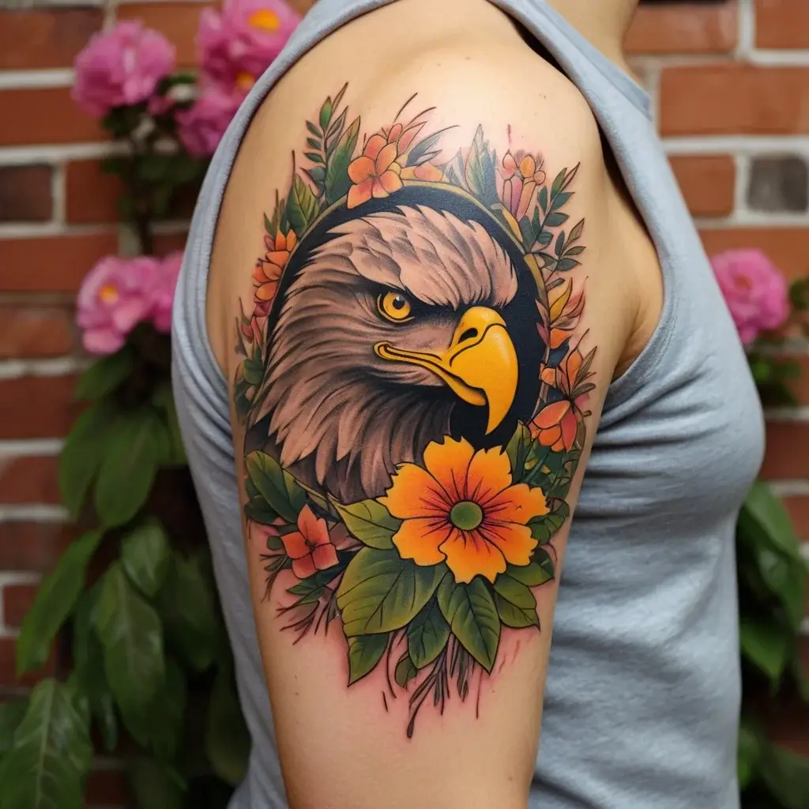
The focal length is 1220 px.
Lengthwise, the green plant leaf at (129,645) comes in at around 6in.
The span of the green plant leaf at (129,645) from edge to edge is 2in.
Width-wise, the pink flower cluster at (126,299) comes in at 4in.
